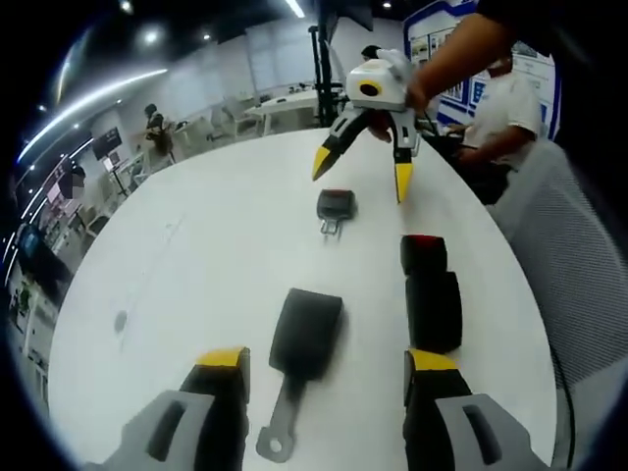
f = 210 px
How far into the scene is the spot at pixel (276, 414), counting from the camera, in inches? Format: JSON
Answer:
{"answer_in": 5.0}
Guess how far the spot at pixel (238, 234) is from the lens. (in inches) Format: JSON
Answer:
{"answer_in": 11.3}
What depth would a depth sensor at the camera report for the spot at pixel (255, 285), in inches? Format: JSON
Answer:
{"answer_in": 8.7}
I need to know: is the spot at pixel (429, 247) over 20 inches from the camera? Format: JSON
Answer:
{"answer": false}
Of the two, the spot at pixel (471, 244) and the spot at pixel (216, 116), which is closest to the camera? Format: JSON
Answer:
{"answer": "spot at pixel (471, 244)"}
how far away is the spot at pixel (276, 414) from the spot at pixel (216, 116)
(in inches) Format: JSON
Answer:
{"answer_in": 185.5}
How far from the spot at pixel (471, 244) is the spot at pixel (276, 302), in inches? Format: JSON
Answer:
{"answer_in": 10.2}
